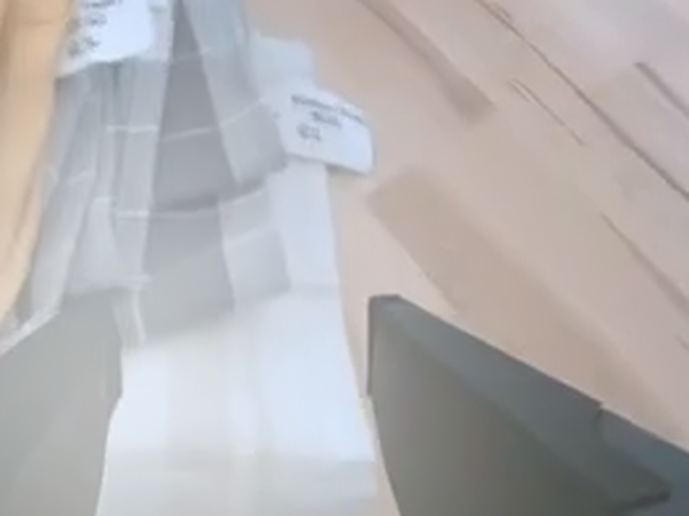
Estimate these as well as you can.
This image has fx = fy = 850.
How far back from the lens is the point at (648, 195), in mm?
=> Somewhere near 403 mm.
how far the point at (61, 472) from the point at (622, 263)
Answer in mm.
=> My estimate is 335 mm.
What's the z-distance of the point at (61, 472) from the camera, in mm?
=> I'd say 75 mm.
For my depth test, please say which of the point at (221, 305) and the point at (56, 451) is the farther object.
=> It would be the point at (221, 305).
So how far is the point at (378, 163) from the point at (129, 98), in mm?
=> About 119 mm apart.
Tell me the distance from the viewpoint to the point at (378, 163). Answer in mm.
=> Close to 368 mm.
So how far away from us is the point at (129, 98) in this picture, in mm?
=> 291 mm, roughly.
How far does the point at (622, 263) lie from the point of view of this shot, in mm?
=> It's roughly 381 mm from the lens.
